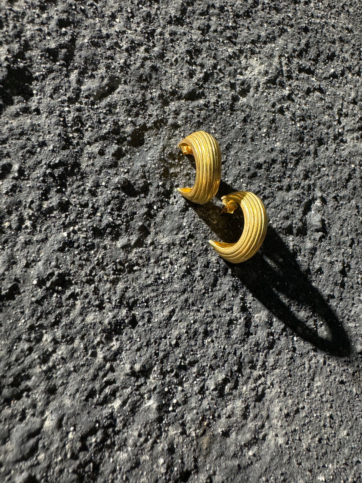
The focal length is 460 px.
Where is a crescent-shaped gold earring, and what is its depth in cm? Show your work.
Pixel: (203, 166)
Edge pixels: (202, 131), (203, 203)
Size in pixels = sqrt((203 - 202)^2 + (203 - 131)^2) = 72 px
Real size ≈ 2.3 cm
Depth = focal length * real size / size in pixels = 460 * 2.3 / 72 = 14.7 cm
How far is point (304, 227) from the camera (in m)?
0.164
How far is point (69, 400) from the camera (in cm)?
13.2
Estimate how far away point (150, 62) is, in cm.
16.5
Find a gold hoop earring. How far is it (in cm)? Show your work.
Pixel: (249, 227)
Edge pixels: (237, 263), (251, 192)
Size in pixels = sqrt((251 - 237)^2 + (263 - 192)^2) = 72 px
Real size ≈ 2.2 cm
Depth = focal length * real size / size in pixels = 460 * 2.2 / 72 = 14.1 cm
